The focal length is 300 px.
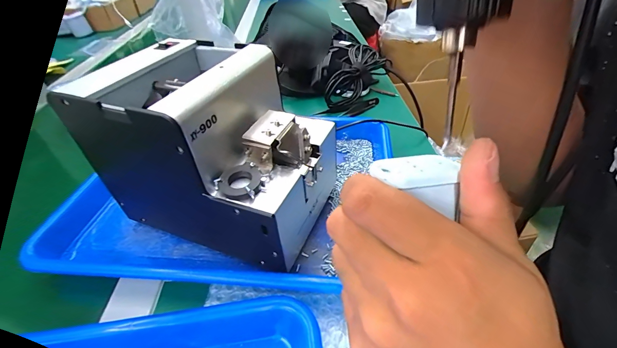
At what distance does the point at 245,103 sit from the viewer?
23.8cm

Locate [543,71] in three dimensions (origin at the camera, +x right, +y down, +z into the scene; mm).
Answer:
(140, -61, 181)

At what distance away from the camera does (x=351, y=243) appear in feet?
0.435

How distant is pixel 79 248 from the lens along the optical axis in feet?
0.949

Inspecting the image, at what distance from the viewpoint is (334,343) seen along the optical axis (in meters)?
0.208

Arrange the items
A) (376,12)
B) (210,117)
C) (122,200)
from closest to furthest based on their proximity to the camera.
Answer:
(210,117)
(122,200)
(376,12)

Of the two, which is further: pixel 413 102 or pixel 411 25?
pixel 411 25

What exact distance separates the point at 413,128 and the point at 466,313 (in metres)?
0.334

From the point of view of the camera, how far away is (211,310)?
212 millimetres

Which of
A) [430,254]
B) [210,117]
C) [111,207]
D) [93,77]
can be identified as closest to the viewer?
[430,254]

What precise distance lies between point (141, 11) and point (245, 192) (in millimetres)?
1263

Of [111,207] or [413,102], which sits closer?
[111,207]

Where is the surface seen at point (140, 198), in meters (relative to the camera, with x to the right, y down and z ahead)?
(-0.159, 0.023, 0.288)

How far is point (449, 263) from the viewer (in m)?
0.107

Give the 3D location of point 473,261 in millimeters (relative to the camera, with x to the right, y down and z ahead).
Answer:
(57, 30, 105)

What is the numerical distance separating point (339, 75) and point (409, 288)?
0.395 m

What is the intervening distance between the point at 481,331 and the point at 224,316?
16.6 cm

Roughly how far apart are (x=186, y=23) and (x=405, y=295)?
1.466ft

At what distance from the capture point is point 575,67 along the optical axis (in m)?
0.173

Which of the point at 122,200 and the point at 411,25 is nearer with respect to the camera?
the point at 122,200

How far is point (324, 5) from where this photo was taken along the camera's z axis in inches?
50.43

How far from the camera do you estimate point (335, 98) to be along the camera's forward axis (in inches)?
19.48
